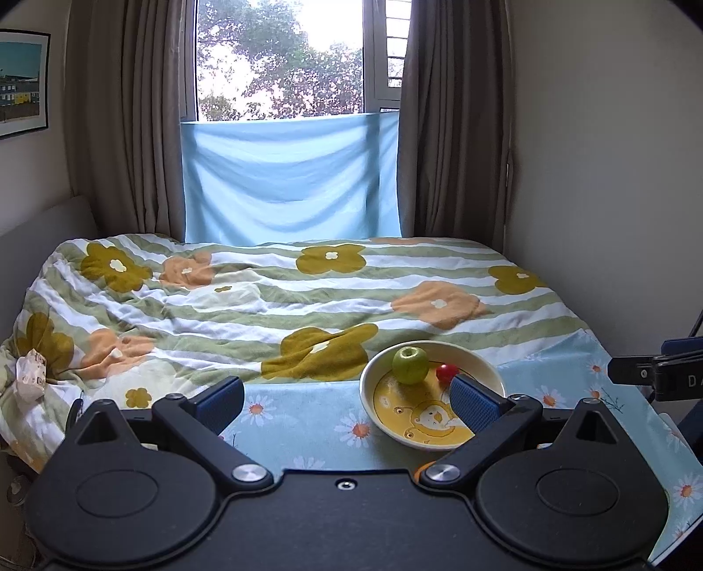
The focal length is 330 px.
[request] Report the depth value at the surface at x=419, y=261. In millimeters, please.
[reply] 1233
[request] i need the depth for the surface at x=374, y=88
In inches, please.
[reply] 53.6
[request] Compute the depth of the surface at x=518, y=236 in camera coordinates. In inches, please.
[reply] 55.2
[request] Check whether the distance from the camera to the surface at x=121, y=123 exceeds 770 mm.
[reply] yes
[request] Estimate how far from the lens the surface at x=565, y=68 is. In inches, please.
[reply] 31.4
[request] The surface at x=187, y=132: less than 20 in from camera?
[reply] no
